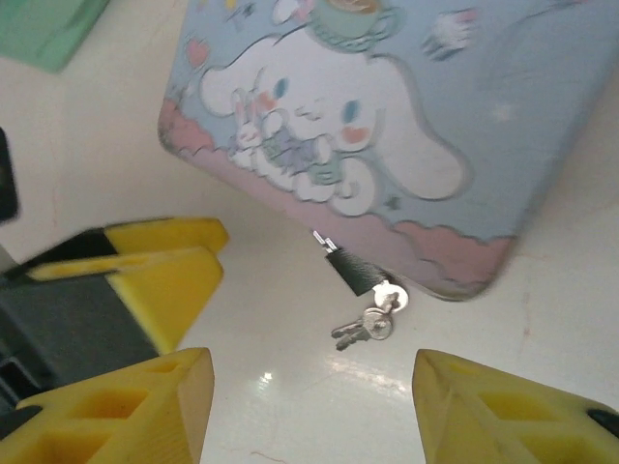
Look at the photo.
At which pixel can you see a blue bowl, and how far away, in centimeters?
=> No blue bowl in view, so I can't say.
Point to a small silvery key, then give the depth in centimeters.
=> column 390, row 298, 20.6 cm
